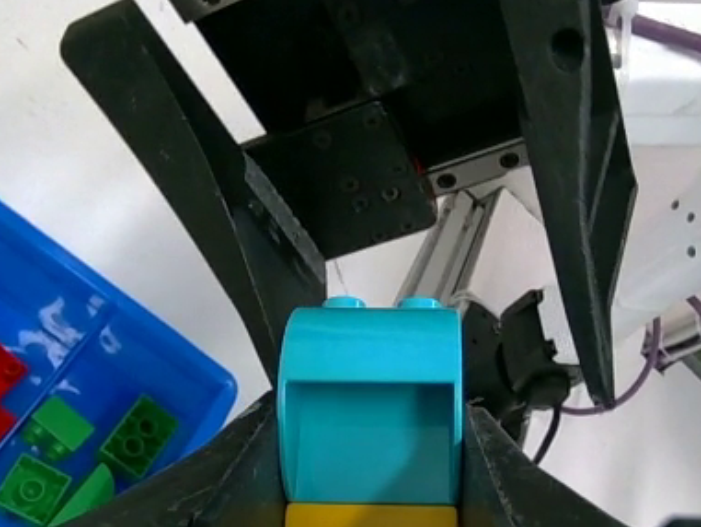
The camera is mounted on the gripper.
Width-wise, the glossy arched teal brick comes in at 1.3 inches.
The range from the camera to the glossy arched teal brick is 4.9 inches.
